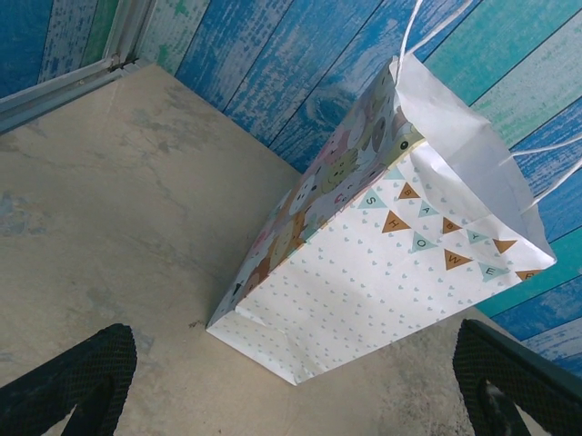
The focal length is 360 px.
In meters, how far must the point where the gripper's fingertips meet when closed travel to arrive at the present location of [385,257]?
0.155

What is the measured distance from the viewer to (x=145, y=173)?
0.415 meters

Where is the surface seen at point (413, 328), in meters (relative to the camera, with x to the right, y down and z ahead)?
(0.090, 0.082, 0.264)

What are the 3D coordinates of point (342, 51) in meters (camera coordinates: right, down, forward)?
(0.071, -0.238, 0.503)

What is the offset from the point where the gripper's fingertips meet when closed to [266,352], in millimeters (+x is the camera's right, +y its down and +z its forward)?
(-26, 98, 249)

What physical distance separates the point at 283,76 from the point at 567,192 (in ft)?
1.565

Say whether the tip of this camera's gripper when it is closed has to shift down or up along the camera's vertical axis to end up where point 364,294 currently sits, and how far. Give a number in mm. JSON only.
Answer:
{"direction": "down", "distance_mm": 22}

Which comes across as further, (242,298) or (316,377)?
(316,377)

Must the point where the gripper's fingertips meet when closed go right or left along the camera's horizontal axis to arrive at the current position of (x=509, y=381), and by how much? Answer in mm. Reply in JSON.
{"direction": "right", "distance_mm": 44}

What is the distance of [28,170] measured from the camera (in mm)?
336

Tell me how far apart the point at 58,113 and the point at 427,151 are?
40.0 centimetres

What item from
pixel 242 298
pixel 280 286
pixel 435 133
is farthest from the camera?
pixel 435 133

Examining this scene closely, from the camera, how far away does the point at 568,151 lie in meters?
0.513

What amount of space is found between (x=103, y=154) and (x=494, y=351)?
421 millimetres

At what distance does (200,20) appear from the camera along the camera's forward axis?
0.517m

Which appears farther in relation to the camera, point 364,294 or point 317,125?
point 317,125

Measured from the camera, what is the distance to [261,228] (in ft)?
1.559

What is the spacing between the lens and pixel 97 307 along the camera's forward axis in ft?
0.990

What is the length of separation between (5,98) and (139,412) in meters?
0.387

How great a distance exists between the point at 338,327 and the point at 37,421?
25.1cm

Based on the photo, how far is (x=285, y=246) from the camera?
0.282 metres

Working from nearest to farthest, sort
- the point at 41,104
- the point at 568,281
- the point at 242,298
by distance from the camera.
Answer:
the point at 242,298 → the point at 41,104 → the point at 568,281

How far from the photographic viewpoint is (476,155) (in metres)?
0.350

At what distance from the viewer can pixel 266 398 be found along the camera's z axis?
0.343m

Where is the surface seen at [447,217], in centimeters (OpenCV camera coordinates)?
(9.0, -0.1, 20.4)
